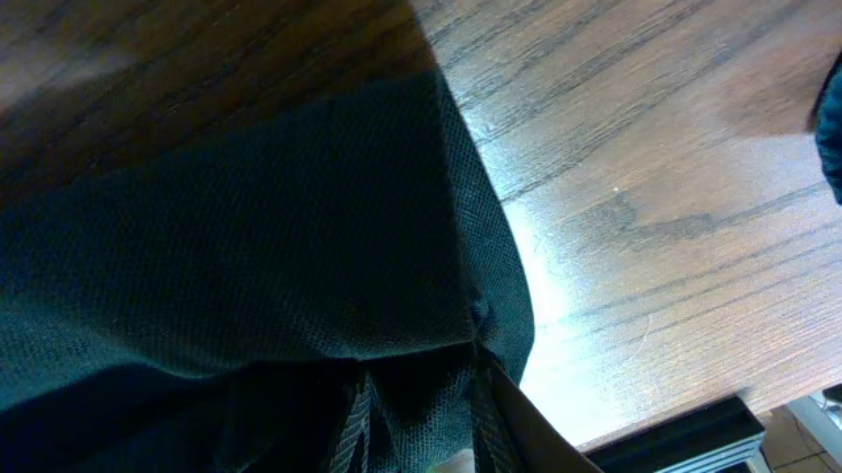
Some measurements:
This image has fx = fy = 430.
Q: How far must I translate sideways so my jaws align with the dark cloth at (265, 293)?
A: Estimate: 26 mm left.
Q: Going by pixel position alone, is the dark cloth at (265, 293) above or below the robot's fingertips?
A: In the shot, the dark cloth at (265, 293) is above the robot's fingertips.
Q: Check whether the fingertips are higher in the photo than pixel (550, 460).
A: Yes.
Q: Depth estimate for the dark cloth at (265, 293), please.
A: It's 74 mm away.
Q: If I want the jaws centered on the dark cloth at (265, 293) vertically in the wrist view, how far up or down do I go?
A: Move 31 mm up.
